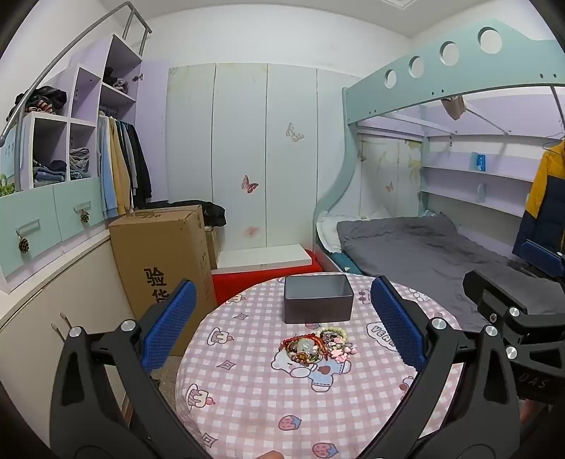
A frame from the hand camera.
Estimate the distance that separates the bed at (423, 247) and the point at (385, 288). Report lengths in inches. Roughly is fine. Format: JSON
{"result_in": 55}

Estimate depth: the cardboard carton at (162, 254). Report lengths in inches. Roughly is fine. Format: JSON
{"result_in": 33}

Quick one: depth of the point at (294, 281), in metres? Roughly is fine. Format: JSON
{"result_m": 0.49}

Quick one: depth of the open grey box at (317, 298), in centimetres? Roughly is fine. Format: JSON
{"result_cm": 40}

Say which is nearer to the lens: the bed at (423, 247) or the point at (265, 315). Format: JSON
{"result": "point at (265, 315)"}

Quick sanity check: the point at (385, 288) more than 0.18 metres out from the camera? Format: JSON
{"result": false}

